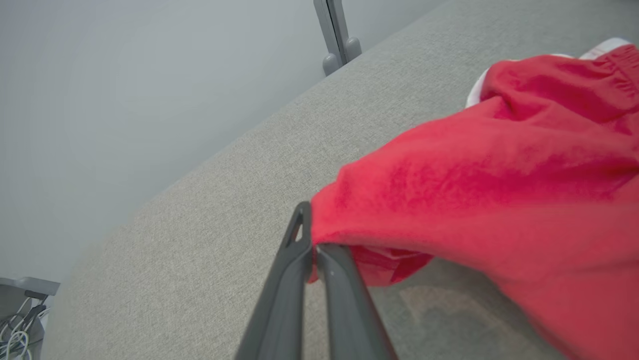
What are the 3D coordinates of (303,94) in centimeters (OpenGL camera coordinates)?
(-2.1, 13.3, -33.6)

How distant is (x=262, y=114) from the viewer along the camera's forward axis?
599 millimetres

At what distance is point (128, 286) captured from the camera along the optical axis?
252 mm

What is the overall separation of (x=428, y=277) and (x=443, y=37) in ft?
0.93

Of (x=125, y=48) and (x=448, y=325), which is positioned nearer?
(x=448, y=325)

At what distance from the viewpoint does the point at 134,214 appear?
13.36 inches

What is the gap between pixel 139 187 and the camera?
0.57 metres

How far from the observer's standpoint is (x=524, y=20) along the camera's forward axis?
0.836ft

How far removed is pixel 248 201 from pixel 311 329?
5.34 inches

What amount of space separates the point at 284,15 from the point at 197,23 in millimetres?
166

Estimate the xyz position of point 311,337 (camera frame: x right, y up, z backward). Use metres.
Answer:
(-0.005, -0.099, -0.165)

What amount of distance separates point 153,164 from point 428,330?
2.013 feet

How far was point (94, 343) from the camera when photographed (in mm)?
233

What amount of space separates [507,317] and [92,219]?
0.77 m

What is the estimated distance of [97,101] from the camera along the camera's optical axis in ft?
1.38

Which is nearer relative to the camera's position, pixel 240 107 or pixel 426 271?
pixel 426 271

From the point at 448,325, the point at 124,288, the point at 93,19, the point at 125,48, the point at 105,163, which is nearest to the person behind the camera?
the point at 448,325

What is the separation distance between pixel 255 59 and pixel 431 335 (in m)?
0.55

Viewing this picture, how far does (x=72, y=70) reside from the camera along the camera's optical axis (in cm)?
37.7

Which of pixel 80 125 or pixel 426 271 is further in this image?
pixel 80 125

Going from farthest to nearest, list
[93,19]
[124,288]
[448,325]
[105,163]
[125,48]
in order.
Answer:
1. [105,163]
2. [125,48]
3. [93,19]
4. [124,288]
5. [448,325]

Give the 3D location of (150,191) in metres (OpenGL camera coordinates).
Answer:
(-0.407, 0.000, -0.584)

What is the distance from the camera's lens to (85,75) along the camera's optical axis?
0.39 metres
